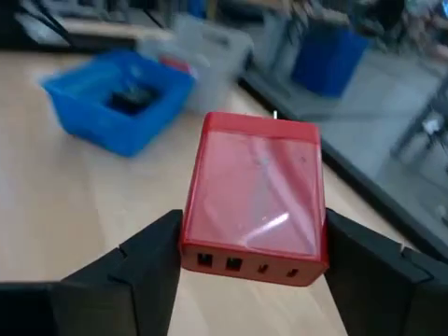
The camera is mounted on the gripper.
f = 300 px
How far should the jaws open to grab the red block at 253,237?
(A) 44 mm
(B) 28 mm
A
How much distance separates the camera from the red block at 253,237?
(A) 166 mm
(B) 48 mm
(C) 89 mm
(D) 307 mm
C
